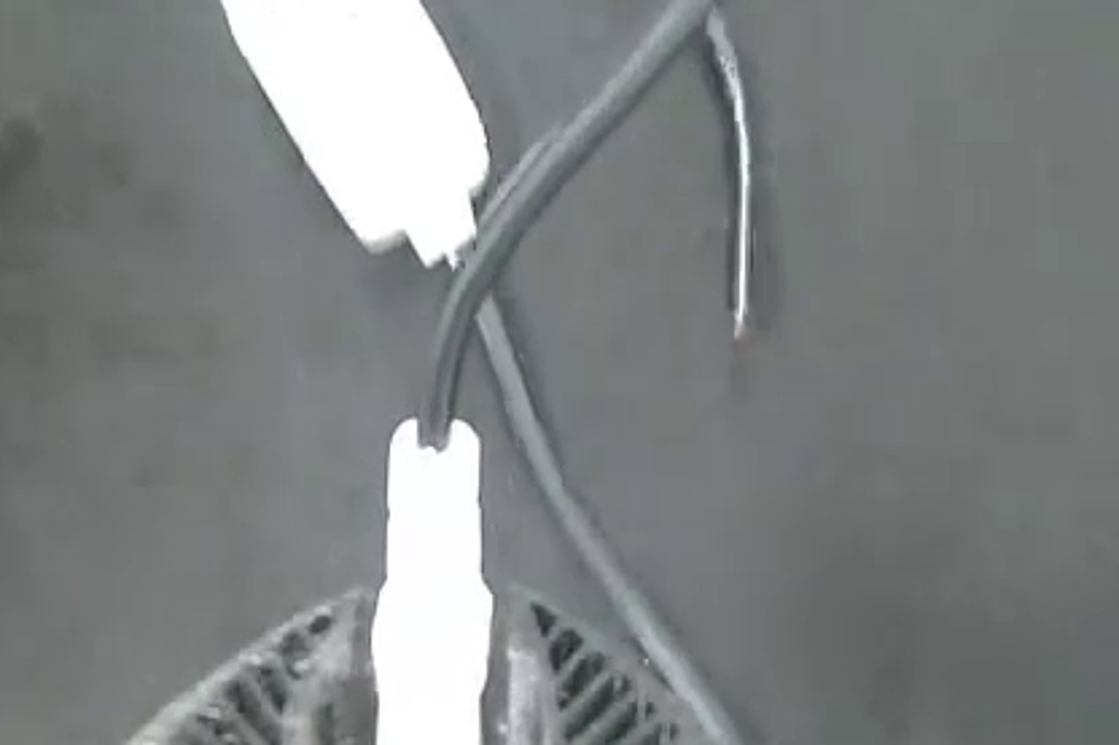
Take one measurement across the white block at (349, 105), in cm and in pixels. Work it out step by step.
Actual size ≈ 3.2 cm
Opposite edges: (294, 138), (448, 46)
Size in pixels = √((448 - 294)² + (138 - 46)²) = 179 px
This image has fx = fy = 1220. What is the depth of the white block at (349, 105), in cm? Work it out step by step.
Distance from the camera = focal length × actual size / size in pixels = 1220 × 3.2 / 179 = 21.8 cm
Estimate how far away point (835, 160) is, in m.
0.24
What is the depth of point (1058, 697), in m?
0.24
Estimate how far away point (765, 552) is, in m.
0.24
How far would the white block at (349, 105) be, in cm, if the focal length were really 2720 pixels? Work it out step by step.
Distance from the camera = focal length × actual size / size in pixels = 2720 × 3.2 / 179 = 48.6 cm
